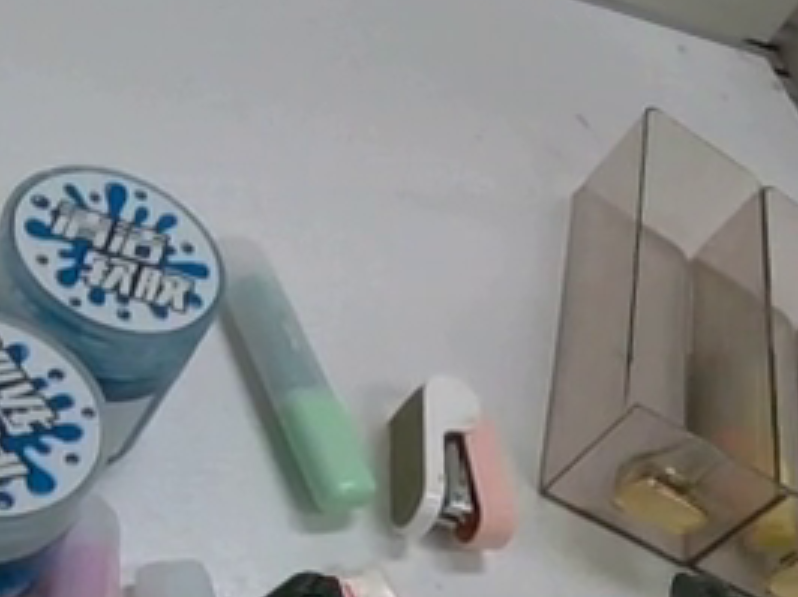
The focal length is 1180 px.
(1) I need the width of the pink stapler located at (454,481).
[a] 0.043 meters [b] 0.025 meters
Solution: [a] 0.043 meters
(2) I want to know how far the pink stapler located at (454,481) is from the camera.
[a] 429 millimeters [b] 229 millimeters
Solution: [a] 429 millimeters
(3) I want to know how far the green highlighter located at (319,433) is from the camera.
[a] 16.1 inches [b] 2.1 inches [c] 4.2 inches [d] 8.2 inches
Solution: [a] 16.1 inches
